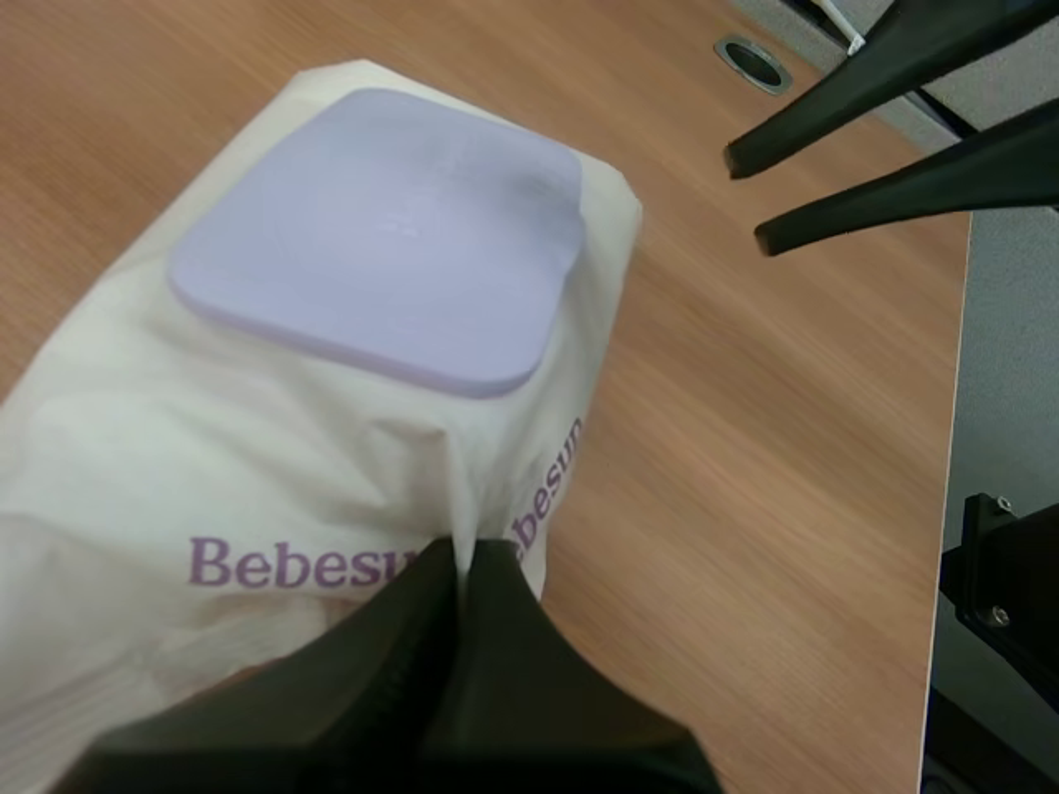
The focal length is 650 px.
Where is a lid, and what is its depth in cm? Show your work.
Location: (402, 240)
Endpoints: (235, 186), (563, 285)
Size in the image = sqrt((563 - 235)^2 + (285 - 186)^2) = 343 px
Real size: about 7.3 cm
Depth = focal length * real size / size in the image = 650 * 7.3 / 343 = 13.8 cm
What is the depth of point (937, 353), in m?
0.40
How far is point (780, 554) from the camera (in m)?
0.26
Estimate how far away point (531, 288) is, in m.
0.14
